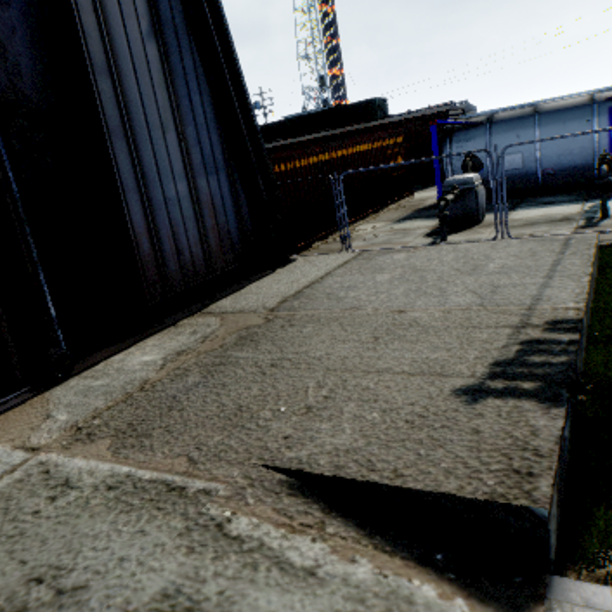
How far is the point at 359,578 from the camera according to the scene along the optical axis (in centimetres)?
347

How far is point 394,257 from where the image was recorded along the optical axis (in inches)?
445

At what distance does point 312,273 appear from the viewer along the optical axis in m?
11.2

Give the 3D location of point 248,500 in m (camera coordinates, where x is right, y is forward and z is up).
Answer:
(-0.44, 4.07, -1.45)

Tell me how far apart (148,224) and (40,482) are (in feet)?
17.6

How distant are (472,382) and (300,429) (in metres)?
1.68

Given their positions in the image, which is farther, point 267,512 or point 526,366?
point 526,366

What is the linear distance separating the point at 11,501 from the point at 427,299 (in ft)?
19.2

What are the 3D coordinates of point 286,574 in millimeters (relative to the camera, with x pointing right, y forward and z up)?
(-132, 3455, -1701)

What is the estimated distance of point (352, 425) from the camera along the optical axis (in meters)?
4.83

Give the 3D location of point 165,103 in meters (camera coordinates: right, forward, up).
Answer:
(-2.48, 9.62, 3.53)

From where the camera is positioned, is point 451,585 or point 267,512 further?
point 267,512

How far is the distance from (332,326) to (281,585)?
14.8 feet

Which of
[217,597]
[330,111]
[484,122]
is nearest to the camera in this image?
[217,597]

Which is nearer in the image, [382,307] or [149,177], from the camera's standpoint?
[382,307]

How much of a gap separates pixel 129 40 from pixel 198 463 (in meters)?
7.35

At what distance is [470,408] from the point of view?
189 inches

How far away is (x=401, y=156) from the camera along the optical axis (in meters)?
24.8

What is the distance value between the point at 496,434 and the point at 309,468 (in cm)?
146

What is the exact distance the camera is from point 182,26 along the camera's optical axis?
33.1 feet

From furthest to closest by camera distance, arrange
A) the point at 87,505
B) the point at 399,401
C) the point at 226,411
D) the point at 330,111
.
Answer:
the point at 330,111
the point at 226,411
the point at 399,401
the point at 87,505

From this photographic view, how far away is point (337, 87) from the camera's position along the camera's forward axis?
3116 inches

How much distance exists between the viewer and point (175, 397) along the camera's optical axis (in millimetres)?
6059
